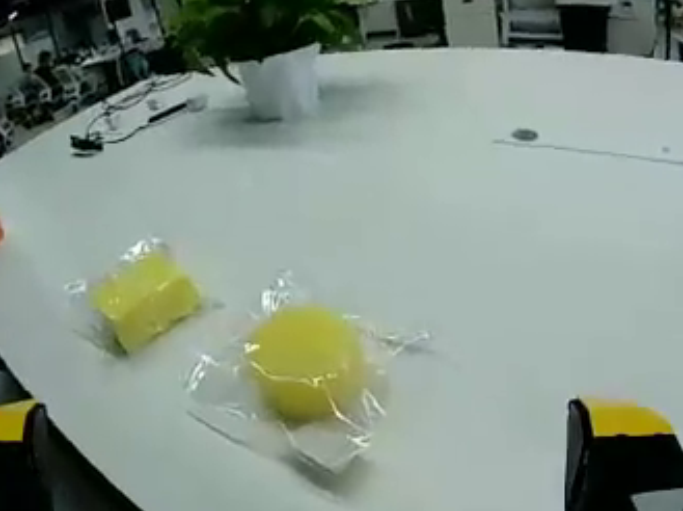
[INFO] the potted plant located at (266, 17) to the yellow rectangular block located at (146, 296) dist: 51.1 cm
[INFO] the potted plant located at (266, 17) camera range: 67.2 cm
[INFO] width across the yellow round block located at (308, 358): 7.6 cm
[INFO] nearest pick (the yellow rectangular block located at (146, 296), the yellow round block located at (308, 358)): The yellow round block
